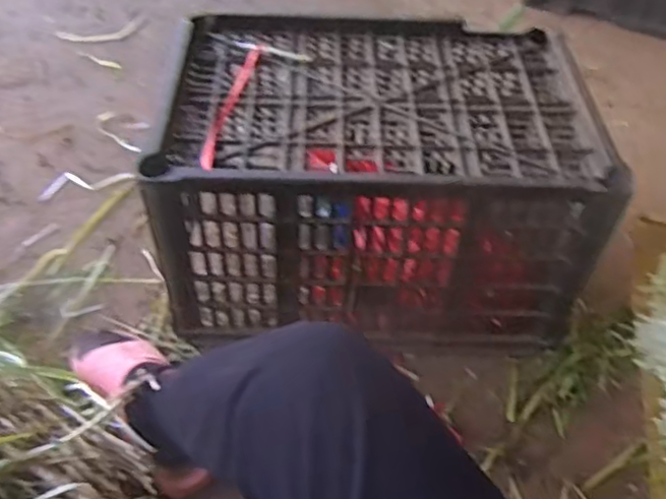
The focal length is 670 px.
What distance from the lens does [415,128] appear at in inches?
29.81

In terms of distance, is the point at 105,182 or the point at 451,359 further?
the point at 105,182

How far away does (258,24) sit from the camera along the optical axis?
887mm

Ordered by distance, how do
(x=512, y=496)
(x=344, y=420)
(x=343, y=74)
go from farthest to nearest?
1. (x=343, y=74)
2. (x=512, y=496)
3. (x=344, y=420)

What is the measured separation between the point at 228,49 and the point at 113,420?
473 mm

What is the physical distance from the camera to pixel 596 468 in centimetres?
78.1

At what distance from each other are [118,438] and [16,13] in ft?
3.481

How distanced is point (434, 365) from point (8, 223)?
0.651 metres

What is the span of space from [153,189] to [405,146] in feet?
0.899

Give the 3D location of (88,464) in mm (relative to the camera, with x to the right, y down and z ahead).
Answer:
(-246, 217, 673)

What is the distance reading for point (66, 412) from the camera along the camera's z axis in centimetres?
71.9

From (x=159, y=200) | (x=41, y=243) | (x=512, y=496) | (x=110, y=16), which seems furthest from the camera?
(x=110, y=16)

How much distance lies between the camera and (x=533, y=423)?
2.674ft

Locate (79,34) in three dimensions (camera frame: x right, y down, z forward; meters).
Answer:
(-0.511, -0.435, 1.330)

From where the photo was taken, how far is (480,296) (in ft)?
2.621

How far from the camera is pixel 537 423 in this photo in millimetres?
815

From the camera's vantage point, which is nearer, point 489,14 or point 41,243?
point 41,243

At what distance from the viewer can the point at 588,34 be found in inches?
55.35

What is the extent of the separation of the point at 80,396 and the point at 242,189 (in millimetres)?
303

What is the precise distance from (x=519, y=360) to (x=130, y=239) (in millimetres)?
563

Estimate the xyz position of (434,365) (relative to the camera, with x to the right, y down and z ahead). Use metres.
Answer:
(0.128, 0.146, 0.856)

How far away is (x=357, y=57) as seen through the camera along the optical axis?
856 millimetres

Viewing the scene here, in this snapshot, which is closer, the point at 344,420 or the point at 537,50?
the point at 344,420
